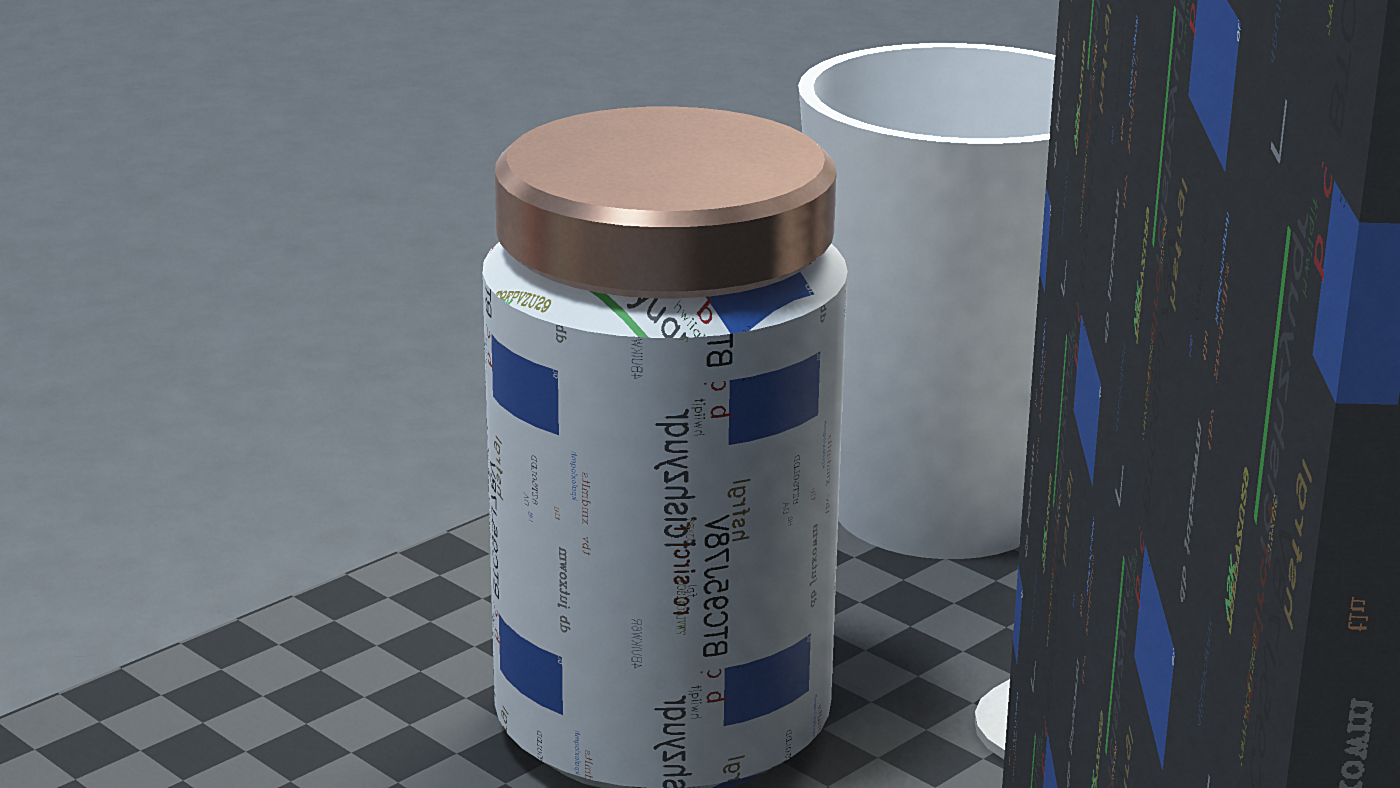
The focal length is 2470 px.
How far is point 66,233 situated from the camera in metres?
3.329

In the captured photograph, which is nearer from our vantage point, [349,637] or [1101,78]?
[1101,78]

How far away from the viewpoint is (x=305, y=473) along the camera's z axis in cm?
267.8

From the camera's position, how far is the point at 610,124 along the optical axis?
431 millimetres

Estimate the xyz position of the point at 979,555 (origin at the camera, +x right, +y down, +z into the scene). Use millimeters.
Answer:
(59, 34, 523)

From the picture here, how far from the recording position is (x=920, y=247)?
19.16 inches

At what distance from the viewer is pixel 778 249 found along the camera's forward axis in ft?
1.312

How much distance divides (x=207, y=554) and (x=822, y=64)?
81.51 inches

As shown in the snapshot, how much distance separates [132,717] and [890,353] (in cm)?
16.5

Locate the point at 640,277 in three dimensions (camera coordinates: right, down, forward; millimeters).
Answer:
(-10, -19, 395)

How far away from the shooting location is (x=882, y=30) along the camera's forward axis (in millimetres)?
4257

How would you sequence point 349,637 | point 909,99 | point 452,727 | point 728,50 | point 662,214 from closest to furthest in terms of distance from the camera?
point 662,214 < point 452,727 < point 349,637 < point 909,99 < point 728,50

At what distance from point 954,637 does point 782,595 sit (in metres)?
0.078

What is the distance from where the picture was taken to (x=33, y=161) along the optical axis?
359.3cm

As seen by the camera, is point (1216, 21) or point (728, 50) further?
point (728, 50)

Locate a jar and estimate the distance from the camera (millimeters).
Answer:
(664, 444), 404 millimeters

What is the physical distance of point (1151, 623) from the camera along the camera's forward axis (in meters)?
0.275
